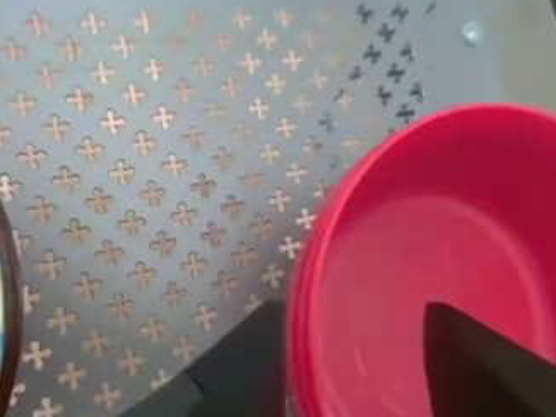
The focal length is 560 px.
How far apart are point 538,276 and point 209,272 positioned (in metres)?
0.113

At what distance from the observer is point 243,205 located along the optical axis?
0.689 ft

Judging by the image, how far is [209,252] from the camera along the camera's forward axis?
20.1 centimetres

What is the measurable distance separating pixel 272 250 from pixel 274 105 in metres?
0.059

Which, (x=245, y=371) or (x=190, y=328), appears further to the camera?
(x=190, y=328)

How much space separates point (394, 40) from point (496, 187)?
3.44 inches

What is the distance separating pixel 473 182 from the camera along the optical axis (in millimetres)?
173

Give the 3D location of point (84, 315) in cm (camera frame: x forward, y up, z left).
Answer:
(18.2, -3.5, 6.3)

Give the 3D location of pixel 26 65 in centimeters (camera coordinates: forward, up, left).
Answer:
(19.9, 4.9, 8.7)

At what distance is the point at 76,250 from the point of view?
7.36 inches

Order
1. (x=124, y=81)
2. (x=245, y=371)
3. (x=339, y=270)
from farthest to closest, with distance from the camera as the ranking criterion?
(x=124, y=81) > (x=339, y=270) > (x=245, y=371)

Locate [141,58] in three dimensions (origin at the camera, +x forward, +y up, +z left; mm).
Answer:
(213, 56, 51)

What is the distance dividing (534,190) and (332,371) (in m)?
0.084

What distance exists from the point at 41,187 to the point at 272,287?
8.7 cm

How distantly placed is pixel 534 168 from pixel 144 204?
0.129 metres

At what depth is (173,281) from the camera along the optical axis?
19.4 centimetres

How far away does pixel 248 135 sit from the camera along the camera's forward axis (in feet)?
0.716

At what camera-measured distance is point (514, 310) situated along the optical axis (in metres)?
0.179

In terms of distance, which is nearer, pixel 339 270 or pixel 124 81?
pixel 339 270

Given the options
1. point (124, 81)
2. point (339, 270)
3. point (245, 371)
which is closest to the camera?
point (245, 371)

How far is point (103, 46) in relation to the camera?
0.210 metres

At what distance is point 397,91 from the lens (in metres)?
0.226
